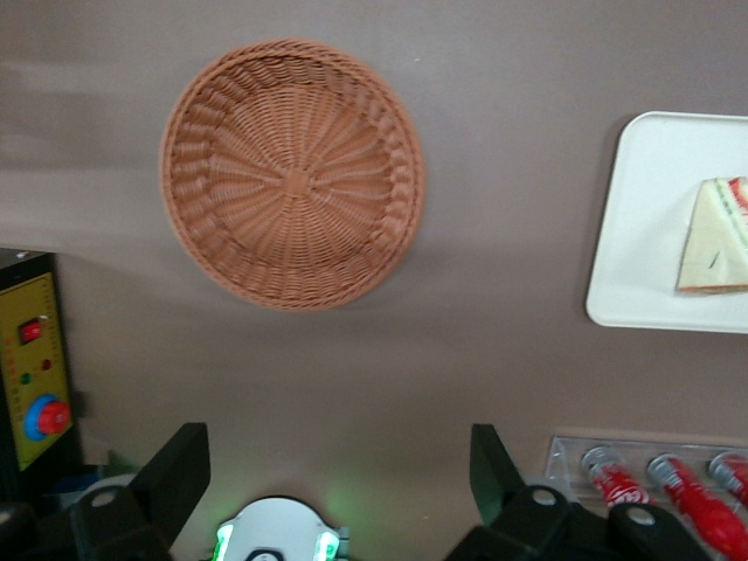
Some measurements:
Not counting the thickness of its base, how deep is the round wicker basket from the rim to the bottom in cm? 4.5 centimetres.
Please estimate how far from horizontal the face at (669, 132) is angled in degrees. 1 deg.
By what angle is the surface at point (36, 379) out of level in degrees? 89 deg.
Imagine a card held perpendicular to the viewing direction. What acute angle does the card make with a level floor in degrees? 17 deg.
